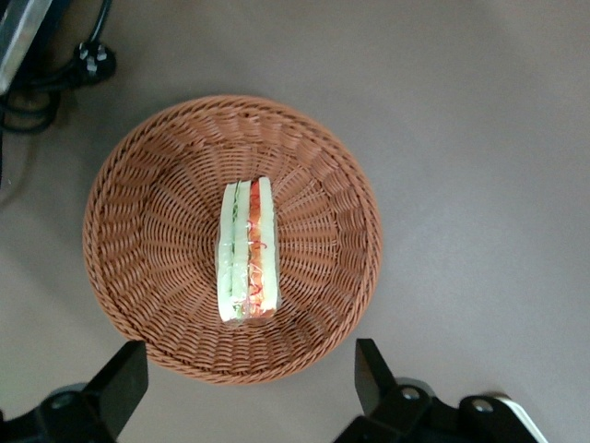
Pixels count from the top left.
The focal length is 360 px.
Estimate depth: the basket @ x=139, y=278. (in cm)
39 centimeters

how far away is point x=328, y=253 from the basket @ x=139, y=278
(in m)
0.21 meters

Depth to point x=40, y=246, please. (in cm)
40 centimeters

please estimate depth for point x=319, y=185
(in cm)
38 centimeters

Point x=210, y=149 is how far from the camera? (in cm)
37 centimeters

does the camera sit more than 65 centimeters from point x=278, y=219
no

